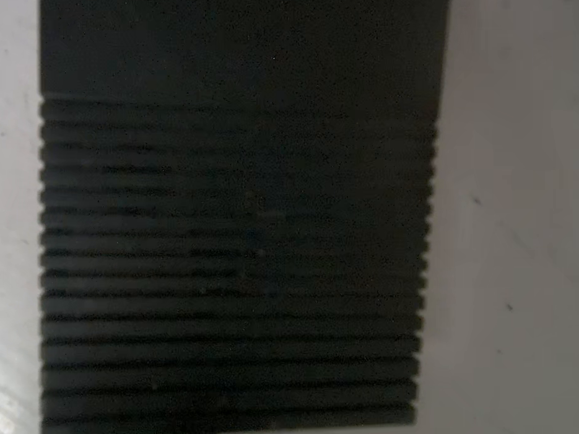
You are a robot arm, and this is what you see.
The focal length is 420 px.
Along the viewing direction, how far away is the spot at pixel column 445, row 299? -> Approximately 0.114 m.
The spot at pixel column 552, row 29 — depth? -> The depth is 0.118 m.
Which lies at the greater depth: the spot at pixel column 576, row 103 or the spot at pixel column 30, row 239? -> The more distant is the spot at pixel column 576, row 103.
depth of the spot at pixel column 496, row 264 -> 0.118 m or so.
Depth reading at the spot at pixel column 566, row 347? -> Maybe 0.128 m.
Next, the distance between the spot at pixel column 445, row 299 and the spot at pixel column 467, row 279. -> Roughly 0.007 m.
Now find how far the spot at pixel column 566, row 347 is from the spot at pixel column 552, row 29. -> Estimated: 0.076 m.
